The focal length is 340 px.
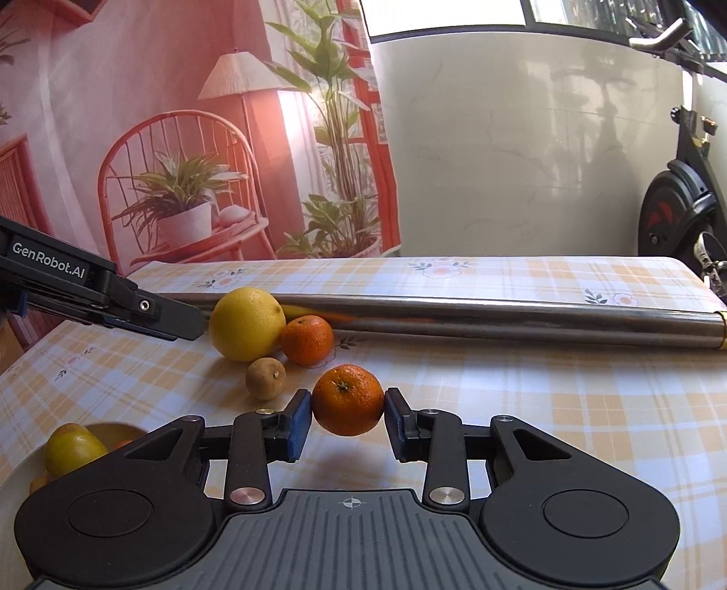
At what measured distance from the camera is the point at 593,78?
0.747 meters

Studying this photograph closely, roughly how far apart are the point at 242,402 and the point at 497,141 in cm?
123.5

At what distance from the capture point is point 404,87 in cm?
102.9

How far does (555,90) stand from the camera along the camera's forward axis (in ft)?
2.765

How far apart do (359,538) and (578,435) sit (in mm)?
156

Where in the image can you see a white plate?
(14,472)

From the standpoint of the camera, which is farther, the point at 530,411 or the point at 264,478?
the point at 530,411

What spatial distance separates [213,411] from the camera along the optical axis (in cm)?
21.7

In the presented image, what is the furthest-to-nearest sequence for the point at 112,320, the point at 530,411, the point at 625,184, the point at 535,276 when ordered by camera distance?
the point at 625,184, the point at 535,276, the point at 530,411, the point at 112,320

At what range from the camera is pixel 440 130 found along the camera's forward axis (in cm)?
108.0

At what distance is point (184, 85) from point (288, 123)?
31.4cm

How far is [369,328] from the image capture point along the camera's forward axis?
25.3 centimetres

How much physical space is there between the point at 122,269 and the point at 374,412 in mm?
776

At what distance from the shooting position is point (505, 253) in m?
1.233

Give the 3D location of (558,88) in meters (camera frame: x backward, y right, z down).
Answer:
(-0.832, 0.752, -0.825)

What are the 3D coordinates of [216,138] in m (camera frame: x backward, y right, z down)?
(-0.704, -0.326, -0.441)

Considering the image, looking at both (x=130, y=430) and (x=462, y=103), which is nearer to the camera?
(x=130, y=430)

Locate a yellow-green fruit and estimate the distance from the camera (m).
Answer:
(73, 449), 0.136 m

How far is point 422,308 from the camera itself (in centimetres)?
23.3

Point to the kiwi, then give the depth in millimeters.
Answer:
[266, 378], 207 millimeters
